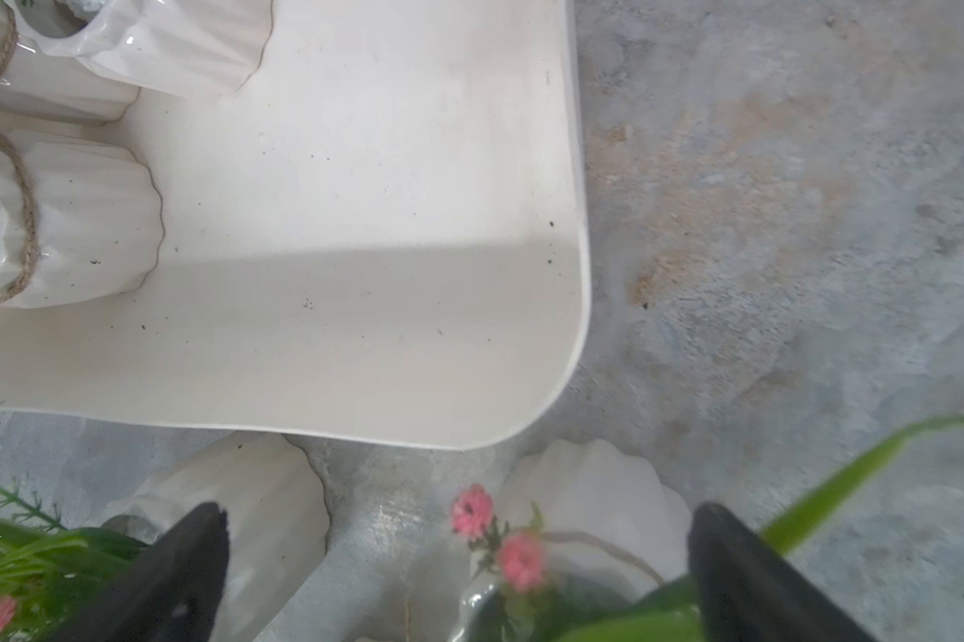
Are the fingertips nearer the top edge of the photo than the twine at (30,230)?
No.
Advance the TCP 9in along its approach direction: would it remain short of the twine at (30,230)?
no
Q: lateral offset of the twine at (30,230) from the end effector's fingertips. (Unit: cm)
The left-right offset of the twine at (30,230) with respect to the end effector is 21cm left.
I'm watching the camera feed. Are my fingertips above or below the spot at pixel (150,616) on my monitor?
The fingertips appear above the spot at pixel (150,616) in the 2D image.
